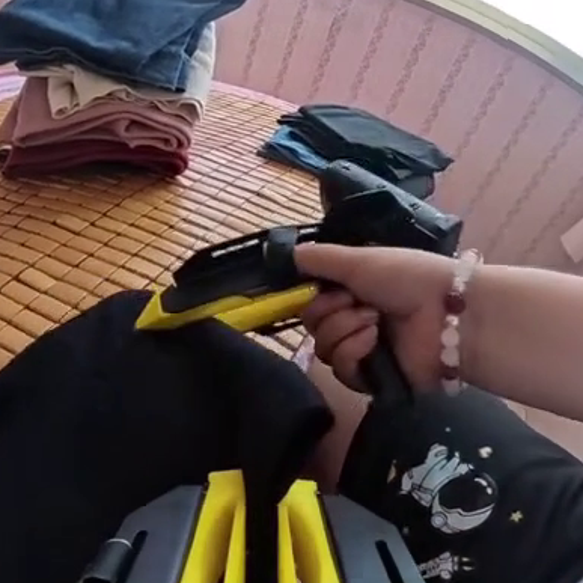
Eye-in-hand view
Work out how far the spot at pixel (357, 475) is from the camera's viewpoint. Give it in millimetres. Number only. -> 286
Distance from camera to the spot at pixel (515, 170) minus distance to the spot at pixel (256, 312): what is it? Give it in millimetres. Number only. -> 1102
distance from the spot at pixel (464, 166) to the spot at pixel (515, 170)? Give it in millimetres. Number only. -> 170
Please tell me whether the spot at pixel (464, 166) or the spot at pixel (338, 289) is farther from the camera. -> spot at pixel (464, 166)
